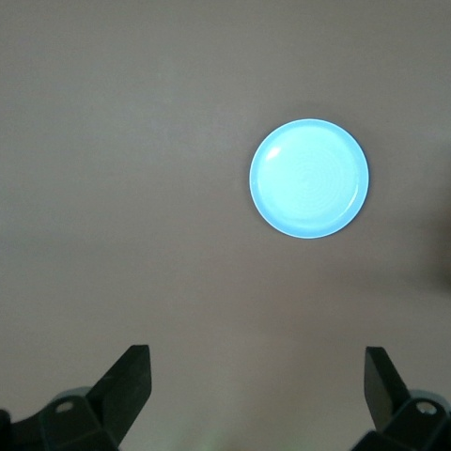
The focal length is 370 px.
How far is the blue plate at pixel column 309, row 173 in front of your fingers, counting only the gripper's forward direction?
approx. 42.9 cm

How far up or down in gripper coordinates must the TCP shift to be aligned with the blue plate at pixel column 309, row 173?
up: 11.5 cm

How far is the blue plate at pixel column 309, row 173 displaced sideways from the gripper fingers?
right: 5.6 cm

